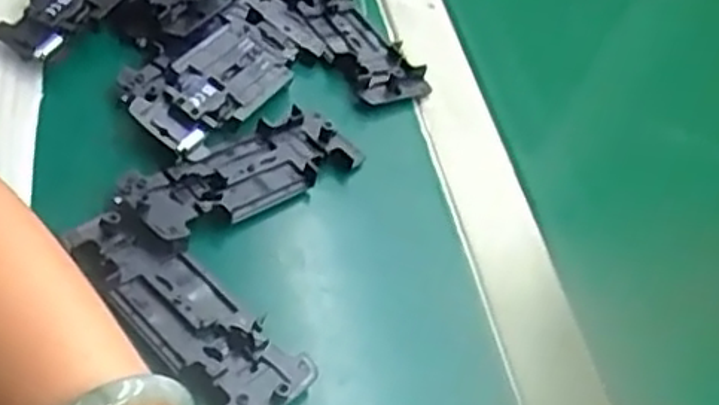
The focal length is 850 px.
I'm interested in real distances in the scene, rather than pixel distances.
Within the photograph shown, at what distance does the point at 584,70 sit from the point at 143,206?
24.16 inches

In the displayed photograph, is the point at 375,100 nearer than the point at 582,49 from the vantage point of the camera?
Yes

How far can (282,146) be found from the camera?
0.435 meters

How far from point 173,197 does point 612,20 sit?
22.40 inches

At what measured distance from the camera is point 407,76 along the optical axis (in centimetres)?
49.1

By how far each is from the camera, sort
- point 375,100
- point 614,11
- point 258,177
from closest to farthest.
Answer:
point 258,177
point 375,100
point 614,11

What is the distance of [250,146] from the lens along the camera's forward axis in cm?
43.1

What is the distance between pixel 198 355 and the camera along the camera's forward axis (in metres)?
0.347

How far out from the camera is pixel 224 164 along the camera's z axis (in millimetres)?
419

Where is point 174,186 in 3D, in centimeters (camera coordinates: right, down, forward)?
(-8.8, -0.8, 39.7)

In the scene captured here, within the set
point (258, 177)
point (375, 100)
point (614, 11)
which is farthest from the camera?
point (614, 11)

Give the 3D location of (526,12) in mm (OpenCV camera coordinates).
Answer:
(154, -180, 865)

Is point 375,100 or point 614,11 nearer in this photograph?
point 375,100

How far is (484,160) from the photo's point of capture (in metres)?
0.483

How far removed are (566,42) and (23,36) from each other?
22.77 inches

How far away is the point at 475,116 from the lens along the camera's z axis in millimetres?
502

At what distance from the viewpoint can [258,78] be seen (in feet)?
1.490

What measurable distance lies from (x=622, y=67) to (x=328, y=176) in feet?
1.677

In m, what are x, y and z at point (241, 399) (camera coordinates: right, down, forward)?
(-0.047, 0.078, 0.331)

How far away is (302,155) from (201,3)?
11.0 centimetres

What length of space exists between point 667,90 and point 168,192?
0.600 meters

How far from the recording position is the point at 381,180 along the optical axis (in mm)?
443
